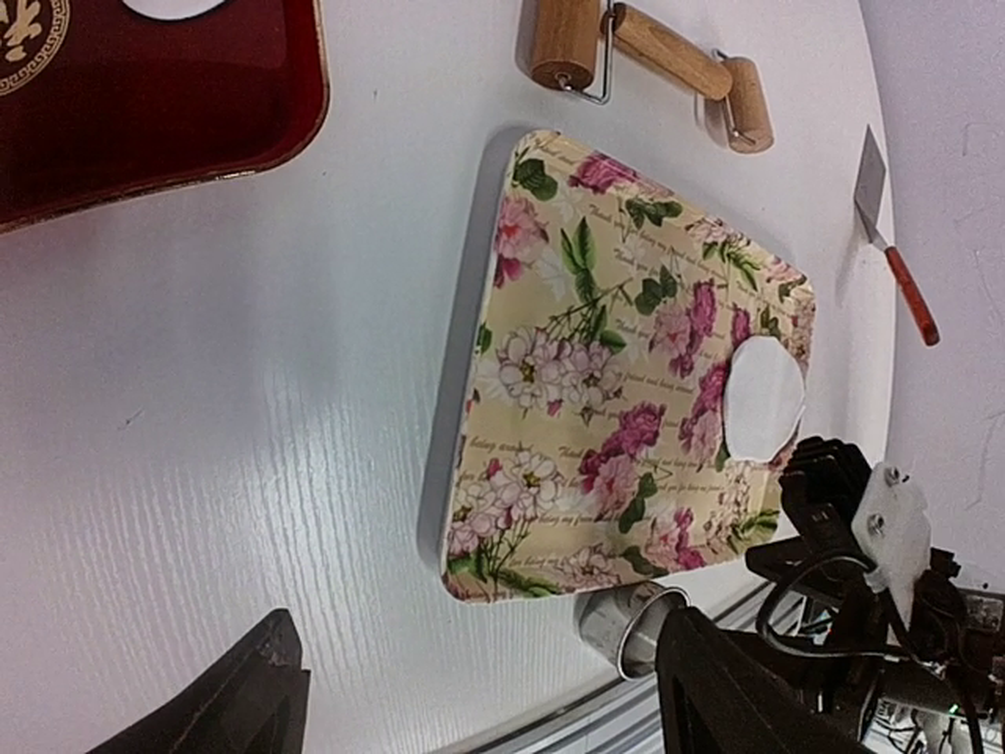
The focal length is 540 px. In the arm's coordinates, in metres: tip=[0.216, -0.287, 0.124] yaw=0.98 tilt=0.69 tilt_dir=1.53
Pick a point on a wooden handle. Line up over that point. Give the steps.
Wooden handle: at (644, 38)
Going straight down, the gripper lands at: (309, 477)
Offset right in the picture ≈ 0.162 m
Offset up in the picture ≈ 0.207 m
Picture right, in the arm's axes = (cos(yaw), sin(yaw)) = (cos(0.98), sin(0.98)) = (0.557, 0.830)
Picture up, in the arm's axes = (-sin(yaw), cos(yaw)) = (-0.830, 0.557)
Move = offset right * picture right + offset up * picture up = 0.162 * (0.557, 0.830) + 0.207 * (-0.830, 0.557) = (-0.082, 0.250) m
Target = tip + move = (0.216, -0.287) + (-0.082, 0.250) = (0.134, -0.037) m
Distance to move = sqrt((-0.082)^2 + 0.250^2) = 0.263 m
Lined up already (within 0.02 m)? 0.263 >= 0.02, so no
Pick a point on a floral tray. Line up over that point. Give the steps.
Floral tray: at (599, 479)
Going straight down, the gripper lands at: (309, 477)
Offset right in the picture ≈ 0.145 m
Offset up in the picture ≈ -0.026 m
Picture right, in the arm's axes = (cos(yaw), sin(yaw)) = (cos(0.98), sin(0.98)) = (0.557, 0.830)
Picture up, in the arm's axes = (-sin(yaw), cos(yaw)) = (-0.830, 0.557)
Move = offset right * picture right + offset up * picture up = 0.145 * (0.557, 0.830) + (-0.026) * (-0.830, 0.557) = (0.102, 0.106) m
Target = tip + move = (0.216, -0.287) + (0.102, 0.106) = (0.318, -0.181) m
Distance to move = sqrt(0.102^2 + 0.106^2) = 0.147 m
Lined up already (within 0.02 m)? 0.147 >= 0.02, so no
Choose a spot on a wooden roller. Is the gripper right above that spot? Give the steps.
Wooden roller: at (562, 62)
Going straight down, the gripper lands at: (309, 477)
Offset right in the picture ≈ 0.103 m
Offset up in the picture ≈ 0.173 m
Picture right, in the arm's axes = (cos(yaw), sin(yaw)) = (cos(0.98), sin(0.98)) = (0.557, 0.830)
Picture up, in the arm's axes = (-sin(yaw), cos(yaw)) = (-0.830, 0.557)
Move = offset right * picture right + offset up * picture up = 0.103 * (0.557, 0.830) + 0.173 * (-0.830, 0.557) = (-0.086, 0.182) m
Target = tip + move = (0.216, -0.287) + (-0.086, 0.182) = (0.130, -0.105) m
Distance to move = sqrt((-0.086)^2 + 0.182^2) = 0.201 m
Lined up (within 0.02 m)? 0.201 >= 0.02, so no
